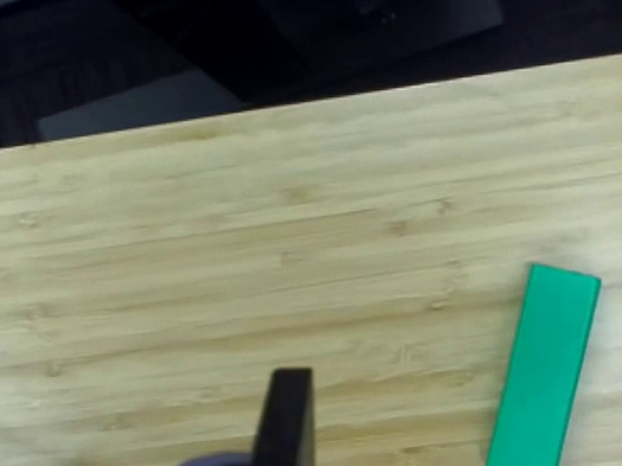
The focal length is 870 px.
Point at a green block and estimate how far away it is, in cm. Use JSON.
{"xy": [559, 289], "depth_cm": 36.1}
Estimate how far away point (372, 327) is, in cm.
38.5
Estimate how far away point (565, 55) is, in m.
1.132
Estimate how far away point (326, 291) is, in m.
0.385
